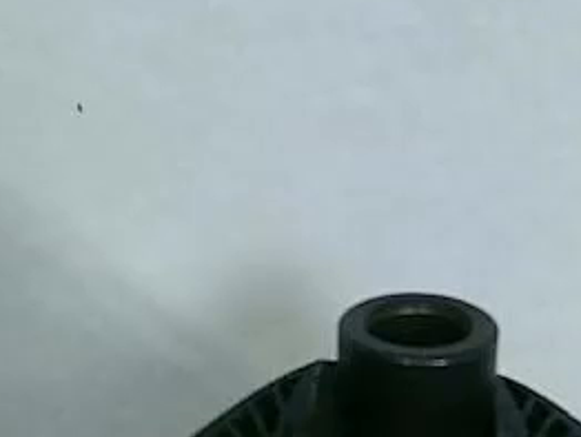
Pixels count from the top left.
Of the point at (429,327) and the point at (293,225), the camera is closer to the point at (429,327).
Of the point at (187,382) and the point at (238,431), the camera is closer to the point at (238,431).
Looking through the camera, the point at (165,23) is about 16.5 cm away.
From where the picture was taken, the point at (171,429) is about 18.0 cm away.
Seen from the camera, the point at (282,280) lies at a depth of 17.1 cm.
The segment joining the point at (282,280) and the point at (187,382) has a length of 2.5 cm.
